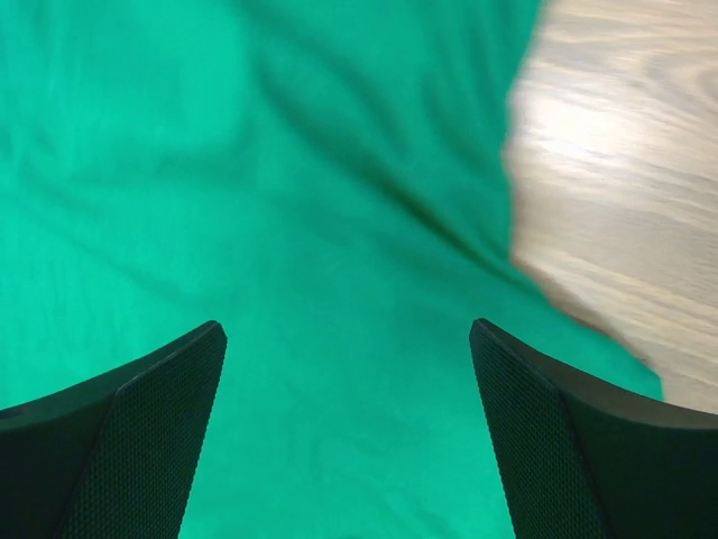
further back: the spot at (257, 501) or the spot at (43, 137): The spot at (257, 501).
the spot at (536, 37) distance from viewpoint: 192 millimetres.
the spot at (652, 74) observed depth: 186 millimetres.
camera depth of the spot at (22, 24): 255 millimetres.
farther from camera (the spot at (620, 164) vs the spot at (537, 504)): The spot at (620, 164).
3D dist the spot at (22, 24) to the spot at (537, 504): 344 millimetres.
